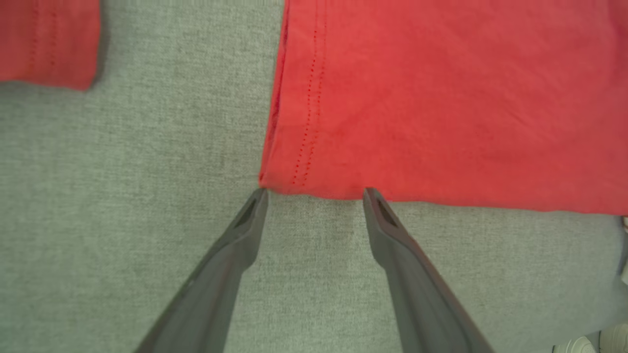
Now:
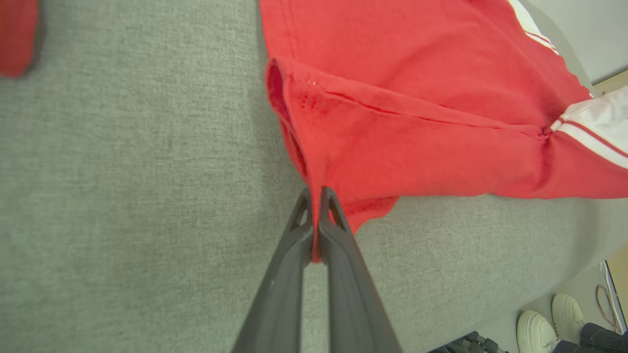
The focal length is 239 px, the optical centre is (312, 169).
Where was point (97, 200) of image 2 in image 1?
[156, 211]
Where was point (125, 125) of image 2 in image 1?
[181, 139]
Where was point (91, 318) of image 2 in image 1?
[148, 314]
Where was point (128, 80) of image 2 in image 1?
[185, 92]
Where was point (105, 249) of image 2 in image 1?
[161, 256]
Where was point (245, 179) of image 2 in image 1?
[292, 200]
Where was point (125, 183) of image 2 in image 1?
[180, 197]
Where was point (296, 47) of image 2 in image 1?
[360, 52]
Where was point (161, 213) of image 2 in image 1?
[211, 227]
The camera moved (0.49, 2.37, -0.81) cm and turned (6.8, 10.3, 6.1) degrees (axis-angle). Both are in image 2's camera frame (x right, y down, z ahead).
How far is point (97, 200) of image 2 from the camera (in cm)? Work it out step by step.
Match in image 1: (156, 211)
Lens distortion: too large to triangulate
Depth ~ 9.0 cm
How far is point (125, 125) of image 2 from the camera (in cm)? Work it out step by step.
Match in image 1: (181, 139)
Lens distortion: small
Corrected for the turn = (181, 139) rotated by (-6.8, -10.3, -6.1) degrees = (118, 184)
Shift in y = 184 - 125 = 59 px
Pixels from centre = 184 - 169 = 15 px
Depth = (focal length * move down - pixels from centre * move ahead) / shift = (239 * 2.37 - 15 * (-0.81)) / 59 = (566.43 - (-12.15)) / 59 = 578.58 / 59 = 9.8 cm
